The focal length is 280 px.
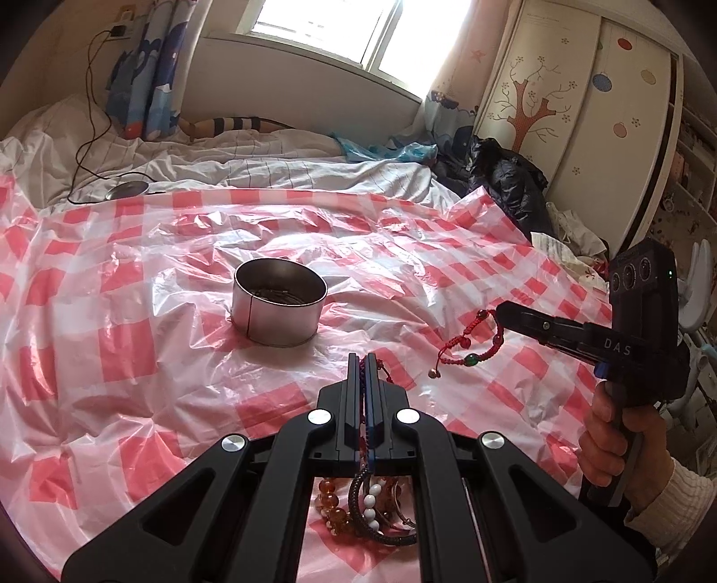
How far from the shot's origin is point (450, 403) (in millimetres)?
254

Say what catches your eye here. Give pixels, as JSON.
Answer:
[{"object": "red bracelet", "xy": [474, 342]}]

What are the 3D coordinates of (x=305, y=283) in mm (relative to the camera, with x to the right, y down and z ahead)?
(-59, -10, 318)

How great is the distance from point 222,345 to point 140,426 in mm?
110

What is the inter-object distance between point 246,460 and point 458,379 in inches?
10.41

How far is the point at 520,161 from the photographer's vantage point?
101.2cm

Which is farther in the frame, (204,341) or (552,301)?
(552,301)

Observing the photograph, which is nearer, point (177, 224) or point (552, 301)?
point (177, 224)

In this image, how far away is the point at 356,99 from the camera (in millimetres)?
1039

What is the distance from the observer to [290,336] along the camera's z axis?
26.4cm

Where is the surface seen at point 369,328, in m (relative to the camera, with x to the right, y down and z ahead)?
(0.016, 0.042, 0.317)

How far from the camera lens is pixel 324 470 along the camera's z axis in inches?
2.56

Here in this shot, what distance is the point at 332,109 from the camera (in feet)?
3.33

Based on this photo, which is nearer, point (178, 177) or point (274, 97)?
point (178, 177)

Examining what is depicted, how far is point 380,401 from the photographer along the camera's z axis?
0.09 meters

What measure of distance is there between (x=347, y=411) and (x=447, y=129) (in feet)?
4.84

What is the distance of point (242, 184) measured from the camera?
1.961ft

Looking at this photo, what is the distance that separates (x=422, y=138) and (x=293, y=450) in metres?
1.50
